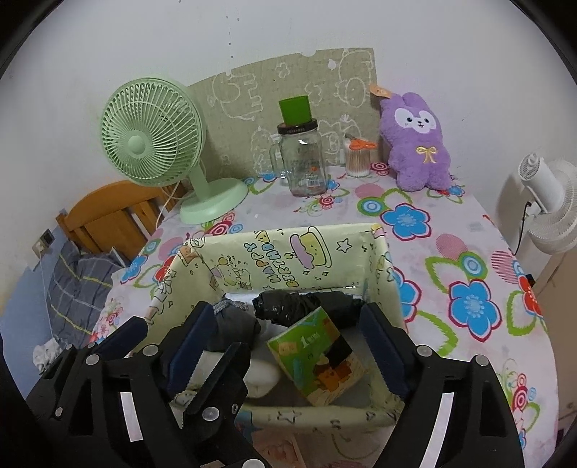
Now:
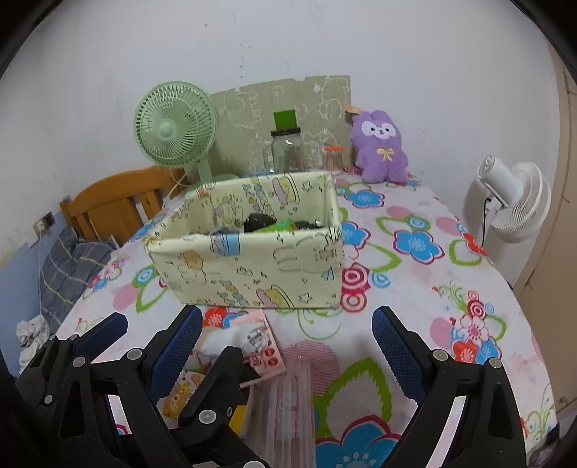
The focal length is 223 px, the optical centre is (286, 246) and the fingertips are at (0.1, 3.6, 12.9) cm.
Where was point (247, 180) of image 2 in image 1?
[251, 236]
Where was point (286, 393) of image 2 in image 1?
out of view
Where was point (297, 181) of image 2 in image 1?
[329, 239]
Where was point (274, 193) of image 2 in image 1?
[294, 254]
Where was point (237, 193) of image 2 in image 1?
[238, 254]
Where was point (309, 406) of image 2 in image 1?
out of view
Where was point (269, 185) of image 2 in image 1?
[285, 245]
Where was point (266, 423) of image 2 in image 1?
out of view
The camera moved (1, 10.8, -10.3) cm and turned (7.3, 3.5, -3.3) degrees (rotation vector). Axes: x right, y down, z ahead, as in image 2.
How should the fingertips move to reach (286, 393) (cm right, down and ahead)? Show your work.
In image 1: out of view, so can't triangulate
Depth ≈ 14.2 cm
Right of the camera ≈ 0.0 cm
Down from the camera ≈ 11.2 cm
Offset = (right, down, depth) - fingertips = (0.0, 11.2, 14.2) - (0.1, 3.6, 12.9) = (-0.1, 7.6, 1.3) cm
Between the fingers? no
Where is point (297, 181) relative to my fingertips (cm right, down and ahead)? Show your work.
In image 1: (329, 239)
Lens distortion: small
Corrected for the turn = (329, 239) rotated by (-7.3, -3.5, 3.3) degrees = (315, 269)
Disparity in y = 269 - 181 = 88 px
Pixels from centre = 269 - 246 = 23 px
Depth = (focal length × move down - pixels from centre × move ahead) / disparity = (223 × 10.8 - 23 × (-10.3)) / 88 = (2408.4 - (-236.9)) / 88 = 2645.3 / 88 = 30.1 cm
Right of the camera ≈ 1.5 cm
Down from the camera ≈ -9.1 cm
Offset = (right, down, depth) - fingertips = (1.5, -9.1, 30.1) - (0.1, 3.6, 12.9) = (1.4, -12.7, 17.2) cm
Between the fingers? no
